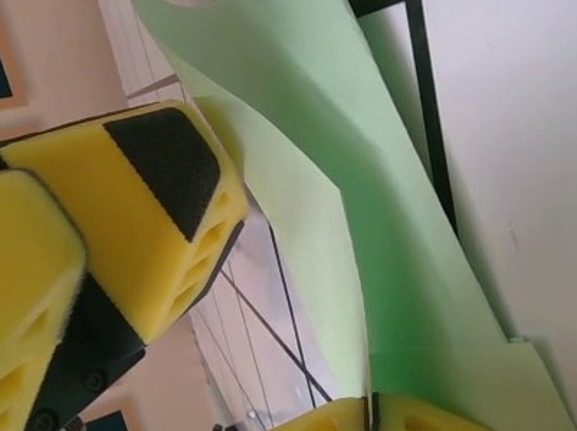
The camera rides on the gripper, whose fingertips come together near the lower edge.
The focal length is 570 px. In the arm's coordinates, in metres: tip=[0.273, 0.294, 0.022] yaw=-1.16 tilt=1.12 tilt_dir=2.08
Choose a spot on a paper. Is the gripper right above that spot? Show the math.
Paper: at (279, 40)
Where the gripper would land: (423, 406)
Gap right in the picture ≈ -0.051 m
Gap up in the picture ≈ 0.051 m
Picture right, in the arm's axes = (cos(yaw), sin(yaw)) = (cos(-1.16), sin(-1.16)) = (0.399, -0.917)
Picture up, in the arm's axes = (-sin(yaw), cos(yaw)) = (0.917, 0.399)
Move = gap right * picture right + gap up * picture up = -0.051 * (0.399, -0.917) + 0.051 * (0.917, 0.399) = (0.026, 0.067) m
New position = tip + move = (0.273, 0.294) + (0.026, 0.067) = (0.299, 0.361) m
Length of the move = sqrt(0.026^2 + 0.067^2) = 0.072 m
Lined up (within 0.02 m)? 0.072 >= 0.02, so no
